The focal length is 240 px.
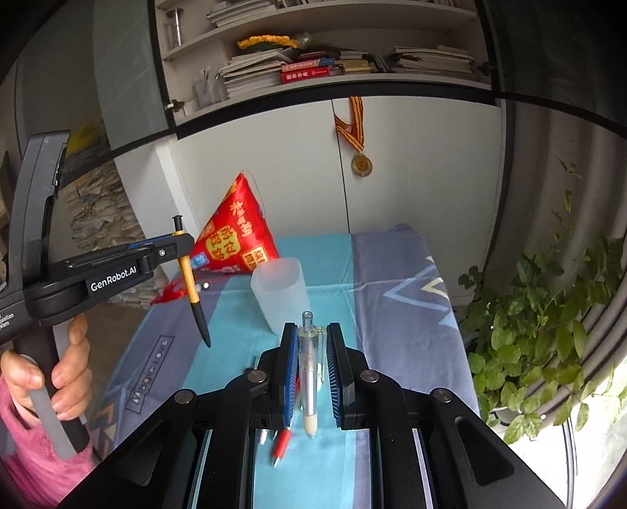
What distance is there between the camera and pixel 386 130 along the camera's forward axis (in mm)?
559

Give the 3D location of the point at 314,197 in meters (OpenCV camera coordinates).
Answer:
(0.009, -0.213, 0.715)

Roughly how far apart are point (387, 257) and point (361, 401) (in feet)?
1.340

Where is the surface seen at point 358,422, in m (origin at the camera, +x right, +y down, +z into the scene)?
(0.016, 0.051, 0.067)

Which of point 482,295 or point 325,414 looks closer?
point 325,414

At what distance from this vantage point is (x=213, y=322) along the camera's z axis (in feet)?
1.292

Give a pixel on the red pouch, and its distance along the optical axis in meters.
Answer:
[233,238], 0.422 meters

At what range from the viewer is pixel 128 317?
1243 mm

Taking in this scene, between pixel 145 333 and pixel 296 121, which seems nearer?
pixel 145 333

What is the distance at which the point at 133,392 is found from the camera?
0.278m

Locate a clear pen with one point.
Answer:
(308,371)

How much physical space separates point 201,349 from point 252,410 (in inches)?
13.22

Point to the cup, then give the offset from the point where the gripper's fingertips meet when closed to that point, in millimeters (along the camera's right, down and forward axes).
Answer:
(281,296), offset (-38, 0, 171)

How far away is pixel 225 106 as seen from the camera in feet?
1.850

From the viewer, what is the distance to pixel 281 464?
0.199m

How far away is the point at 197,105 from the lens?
60.9cm

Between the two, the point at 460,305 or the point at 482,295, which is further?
the point at 460,305

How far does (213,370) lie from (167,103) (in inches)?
30.84

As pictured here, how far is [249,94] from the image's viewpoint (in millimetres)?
545

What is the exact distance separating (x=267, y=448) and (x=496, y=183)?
89.4 cm
